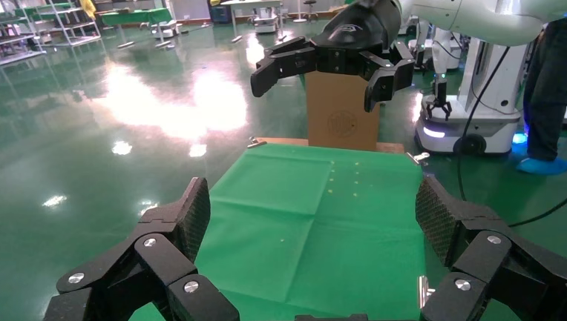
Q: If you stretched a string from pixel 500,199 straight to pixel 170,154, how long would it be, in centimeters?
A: roughly 243.0 cm
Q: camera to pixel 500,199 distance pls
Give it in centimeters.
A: roughly 191.4 cm
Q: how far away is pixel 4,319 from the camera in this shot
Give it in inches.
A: roughly 60.0 in
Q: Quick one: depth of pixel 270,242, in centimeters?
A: roughly 76.8 cm
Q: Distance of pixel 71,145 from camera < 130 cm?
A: nope
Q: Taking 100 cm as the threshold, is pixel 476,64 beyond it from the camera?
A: yep
